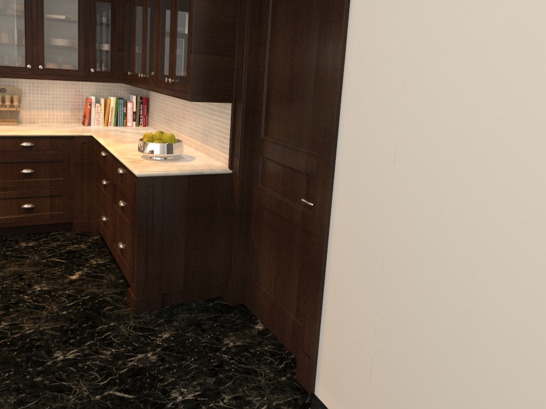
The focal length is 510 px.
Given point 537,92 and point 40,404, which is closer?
point 537,92

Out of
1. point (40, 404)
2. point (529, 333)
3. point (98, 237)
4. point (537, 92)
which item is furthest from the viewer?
point (98, 237)

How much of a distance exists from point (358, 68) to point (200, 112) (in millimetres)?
1925

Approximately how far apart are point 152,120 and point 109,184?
4.02 feet

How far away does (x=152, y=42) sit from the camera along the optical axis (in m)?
3.79

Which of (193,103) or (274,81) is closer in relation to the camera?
(274,81)

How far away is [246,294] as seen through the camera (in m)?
3.45

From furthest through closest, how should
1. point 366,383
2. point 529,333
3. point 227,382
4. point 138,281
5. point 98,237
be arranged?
point 98,237
point 138,281
point 227,382
point 366,383
point 529,333

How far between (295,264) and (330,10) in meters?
1.38

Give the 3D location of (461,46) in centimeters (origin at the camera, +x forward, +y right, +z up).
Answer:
(162, 62, 52)

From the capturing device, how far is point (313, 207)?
2.48 meters

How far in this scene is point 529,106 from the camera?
1.44 metres

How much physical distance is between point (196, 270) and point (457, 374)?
2.00m

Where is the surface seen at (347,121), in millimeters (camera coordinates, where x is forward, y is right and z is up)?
(2204, 326, 366)

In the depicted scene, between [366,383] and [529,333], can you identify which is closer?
[529,333]

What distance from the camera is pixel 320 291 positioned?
2.46 metres

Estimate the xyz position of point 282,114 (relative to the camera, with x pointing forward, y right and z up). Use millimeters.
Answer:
(2891, 53, 520)

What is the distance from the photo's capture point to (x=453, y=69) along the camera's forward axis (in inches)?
65.4

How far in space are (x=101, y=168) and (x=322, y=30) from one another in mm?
2459

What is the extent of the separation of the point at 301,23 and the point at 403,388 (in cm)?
182

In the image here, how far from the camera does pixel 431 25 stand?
173cm

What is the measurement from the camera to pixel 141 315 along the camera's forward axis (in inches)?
128

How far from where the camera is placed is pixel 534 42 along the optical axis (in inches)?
55.2
